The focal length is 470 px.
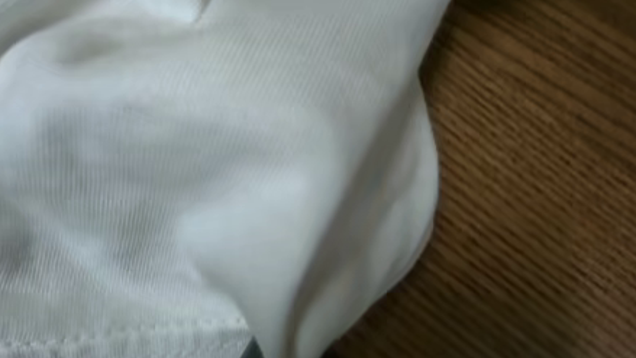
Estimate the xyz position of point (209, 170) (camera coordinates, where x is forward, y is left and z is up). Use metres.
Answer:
(0.094, 0.022, 0.002)

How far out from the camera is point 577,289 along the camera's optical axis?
0.354 feet

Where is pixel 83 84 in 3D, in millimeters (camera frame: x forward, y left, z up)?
(95, 49, 19)

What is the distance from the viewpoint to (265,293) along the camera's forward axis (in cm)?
8.5

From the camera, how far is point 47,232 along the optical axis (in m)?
0.096

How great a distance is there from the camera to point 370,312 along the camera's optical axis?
0.346ft

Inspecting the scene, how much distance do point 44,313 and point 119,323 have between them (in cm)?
1.6

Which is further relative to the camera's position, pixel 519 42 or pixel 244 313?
pixel 519 42

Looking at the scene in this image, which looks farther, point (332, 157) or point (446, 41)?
point (446, 41)

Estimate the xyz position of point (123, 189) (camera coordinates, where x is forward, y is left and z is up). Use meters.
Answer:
(0.095, 0.040, -0.002)

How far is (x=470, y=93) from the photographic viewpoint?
11.0 centimetres

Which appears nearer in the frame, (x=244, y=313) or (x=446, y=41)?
(x=244, y=313)

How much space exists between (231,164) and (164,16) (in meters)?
0.039

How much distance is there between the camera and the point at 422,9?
3.96 inches

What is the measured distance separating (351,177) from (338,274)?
0.74 inches

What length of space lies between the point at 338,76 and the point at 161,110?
0.036 metres

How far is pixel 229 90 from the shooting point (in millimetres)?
92

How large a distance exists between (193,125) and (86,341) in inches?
1.97

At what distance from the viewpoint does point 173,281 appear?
0.095 metres

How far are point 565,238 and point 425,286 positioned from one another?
1.33 inches

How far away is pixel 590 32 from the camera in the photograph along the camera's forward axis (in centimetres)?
11.3
